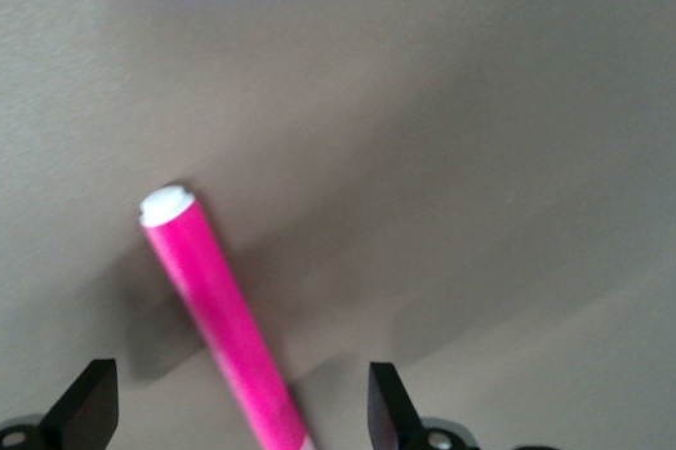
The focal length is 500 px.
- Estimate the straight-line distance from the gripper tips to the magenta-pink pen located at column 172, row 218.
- That's about 2.5 inches.
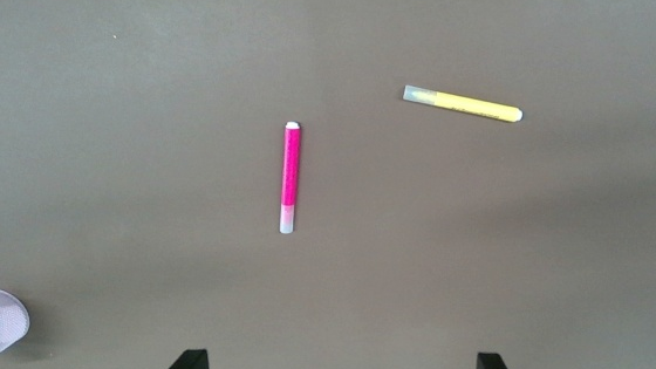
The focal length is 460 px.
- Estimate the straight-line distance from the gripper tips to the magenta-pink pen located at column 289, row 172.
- That's about 15.2 inches.
